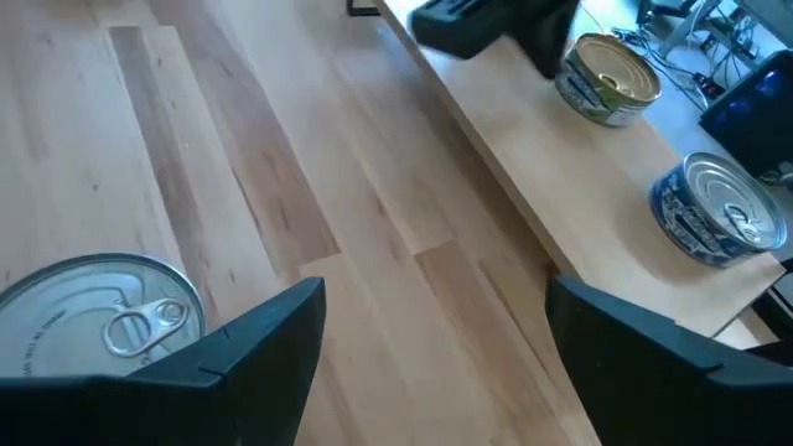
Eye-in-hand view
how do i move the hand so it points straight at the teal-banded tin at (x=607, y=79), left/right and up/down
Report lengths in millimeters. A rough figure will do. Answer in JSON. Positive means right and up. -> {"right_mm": 157, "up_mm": 51}
